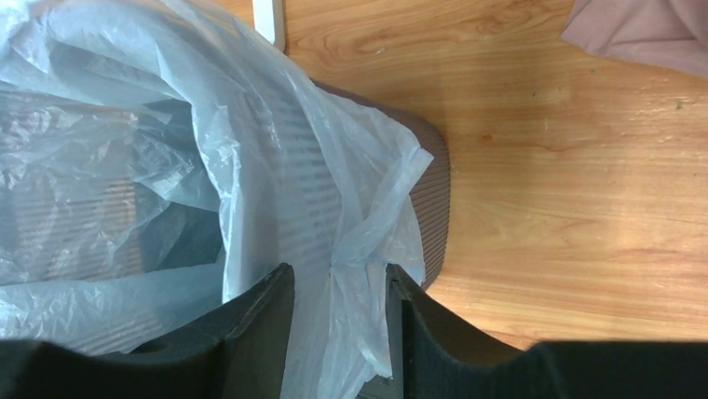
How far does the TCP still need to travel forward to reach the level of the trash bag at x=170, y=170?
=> 15.9cm from the fingertips.
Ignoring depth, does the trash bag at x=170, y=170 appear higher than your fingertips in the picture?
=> Yes.
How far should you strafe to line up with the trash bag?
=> Best guess: 14.5cm left.
